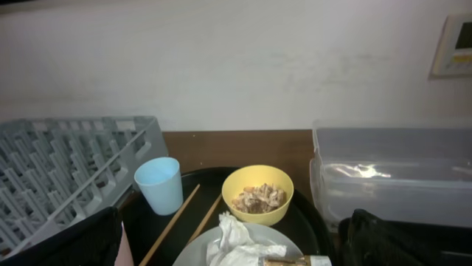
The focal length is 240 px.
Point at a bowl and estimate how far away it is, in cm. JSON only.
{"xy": [251, 176], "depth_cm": 45.6}
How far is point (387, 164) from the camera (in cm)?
48.6
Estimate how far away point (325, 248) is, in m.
0.33
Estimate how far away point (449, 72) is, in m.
0.52
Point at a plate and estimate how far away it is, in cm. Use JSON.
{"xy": [266, 236], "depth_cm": 35.9}
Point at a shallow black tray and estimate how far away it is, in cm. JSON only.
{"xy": [302, 225], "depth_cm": 38.0}
